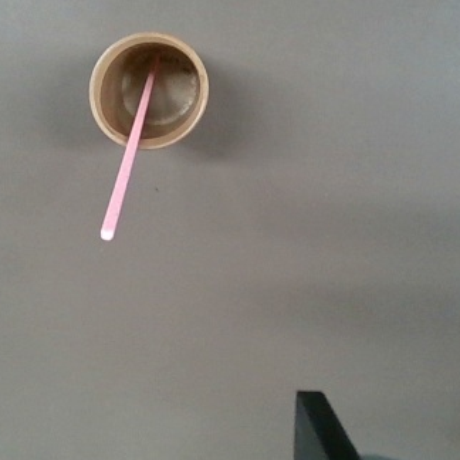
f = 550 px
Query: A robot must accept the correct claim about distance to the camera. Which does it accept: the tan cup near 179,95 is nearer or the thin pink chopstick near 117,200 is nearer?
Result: The thin pink chopstick is nearer.
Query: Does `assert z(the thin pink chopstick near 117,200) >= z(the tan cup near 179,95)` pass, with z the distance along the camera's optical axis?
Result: No.
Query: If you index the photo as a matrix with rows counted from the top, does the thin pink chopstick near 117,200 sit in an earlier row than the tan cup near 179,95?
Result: No.
